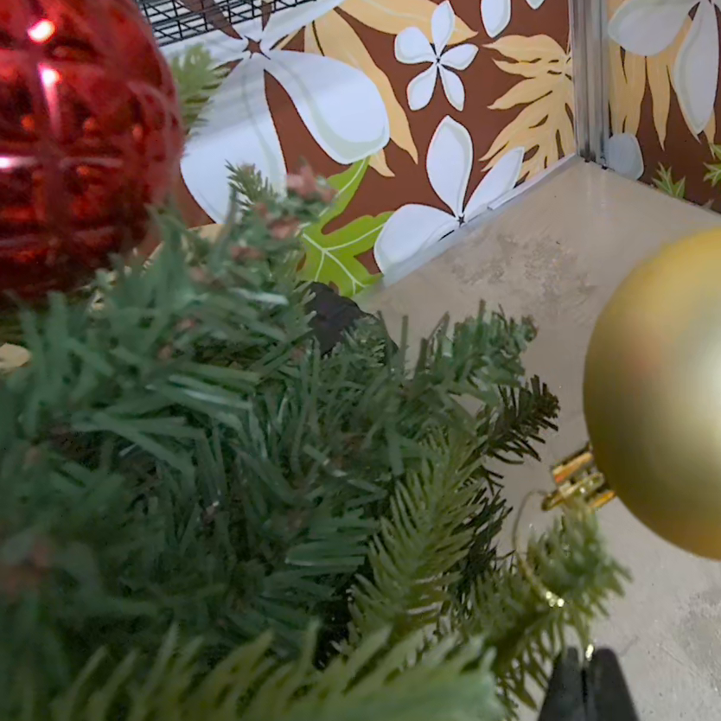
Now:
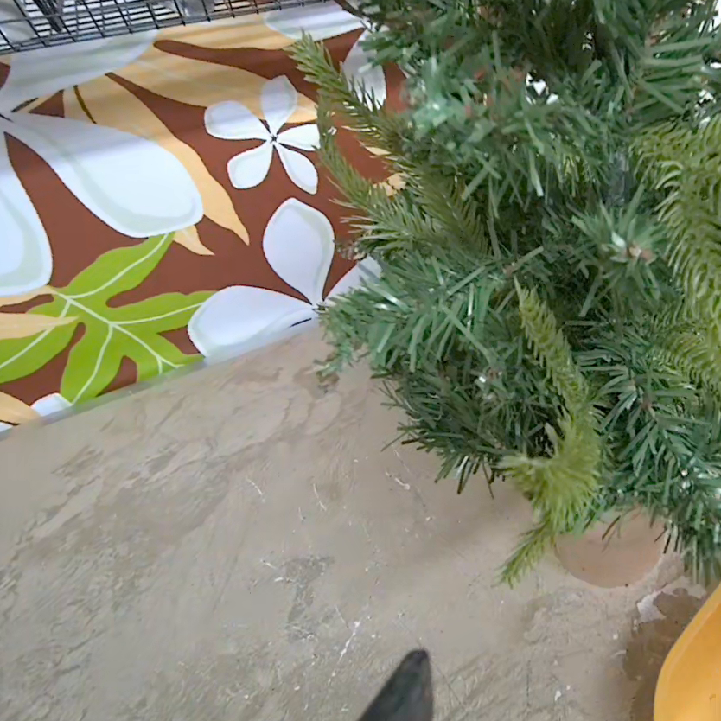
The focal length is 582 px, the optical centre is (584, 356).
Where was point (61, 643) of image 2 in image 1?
out of view
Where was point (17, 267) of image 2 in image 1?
out of view
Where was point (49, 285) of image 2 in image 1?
out of view
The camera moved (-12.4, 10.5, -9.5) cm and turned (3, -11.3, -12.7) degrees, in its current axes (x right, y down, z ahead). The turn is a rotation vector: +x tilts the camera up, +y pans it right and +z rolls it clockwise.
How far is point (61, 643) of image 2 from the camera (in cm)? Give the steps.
In image 1: out of view, so can't triangulate
Depth by eye ≈ 35.5 cm
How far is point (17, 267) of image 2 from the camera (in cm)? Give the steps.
In image 1: out of view, so can't triangulate
Depth by eye ≈ 45.5 cm
